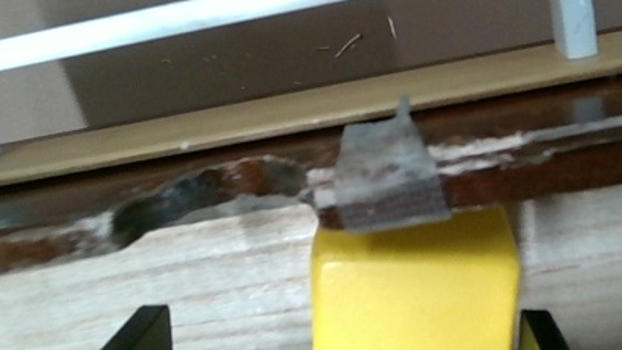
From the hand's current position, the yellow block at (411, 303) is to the right.
